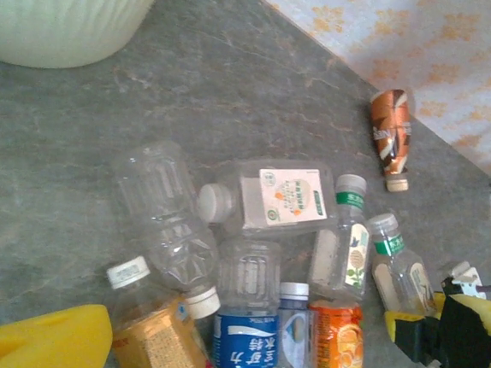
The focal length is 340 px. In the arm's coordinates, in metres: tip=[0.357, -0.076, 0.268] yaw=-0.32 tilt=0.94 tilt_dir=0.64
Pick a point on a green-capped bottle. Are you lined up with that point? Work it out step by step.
Green-capped bottle: pixel (398, 268)
Spot straight below the gripper: (95, 292)
Error right in the picture ≈ 0.375 m
Error up in the picture ≈ 0.024 m
Picture right, in the arm's axes = (cos(yaw), sin(yaw)) = (cos(-0.32), sin(-0.32)) = (0.949, -0.315)
Picture up, in the arm's axes = (-sin(yaw), cos(yaw)) = (0.315, 0.949)
Move = error right × picture right + error up × picture up = 0.375 × (0.949, -0.315) + 0.024 × (0.315, 0.949) = (0.363, -0.095) m
Goal = tip + move = (0.357, -0.076) + (0.363, -0.095) = (0.720, -0.171) m
Length of the move = √(0.363² + (-0.095)²) = 0.375 m
Lined up (within 0.02 m)? 0.375 ≥ 0.02, so no
